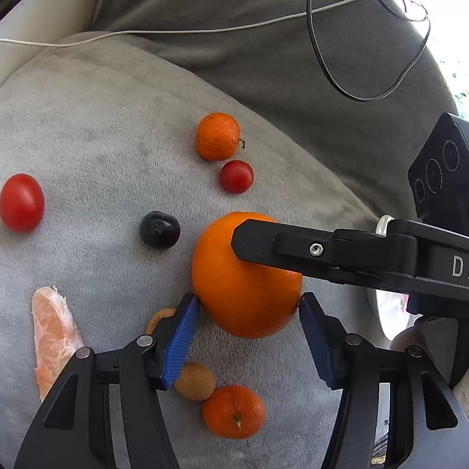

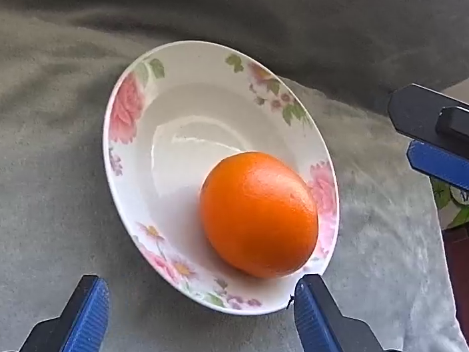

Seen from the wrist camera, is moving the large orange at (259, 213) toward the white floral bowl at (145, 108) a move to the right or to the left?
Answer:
left
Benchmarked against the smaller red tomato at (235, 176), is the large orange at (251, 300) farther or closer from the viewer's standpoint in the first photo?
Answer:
closer
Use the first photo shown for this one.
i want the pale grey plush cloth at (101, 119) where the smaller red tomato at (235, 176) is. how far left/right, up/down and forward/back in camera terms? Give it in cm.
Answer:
right 9.2, then down 3.9, then forward 4.1
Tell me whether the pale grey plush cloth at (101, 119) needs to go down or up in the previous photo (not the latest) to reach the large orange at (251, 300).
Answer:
down
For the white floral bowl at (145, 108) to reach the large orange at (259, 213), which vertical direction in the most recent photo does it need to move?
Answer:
down
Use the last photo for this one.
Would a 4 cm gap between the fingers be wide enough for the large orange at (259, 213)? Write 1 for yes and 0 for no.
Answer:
0
